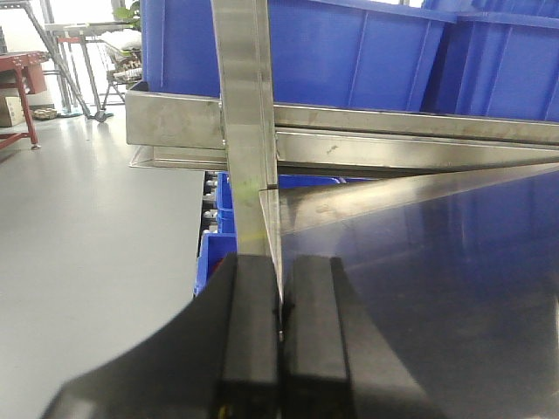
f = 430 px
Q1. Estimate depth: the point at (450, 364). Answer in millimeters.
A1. 264 mm

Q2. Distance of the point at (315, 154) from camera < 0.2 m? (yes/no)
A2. No

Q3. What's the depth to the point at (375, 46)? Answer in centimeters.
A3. 66.2 cm

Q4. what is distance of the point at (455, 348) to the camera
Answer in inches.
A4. 11.0 in

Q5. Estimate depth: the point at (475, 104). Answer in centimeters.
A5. 65.9 cm

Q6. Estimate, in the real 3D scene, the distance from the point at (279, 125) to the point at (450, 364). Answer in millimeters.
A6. 394 mm

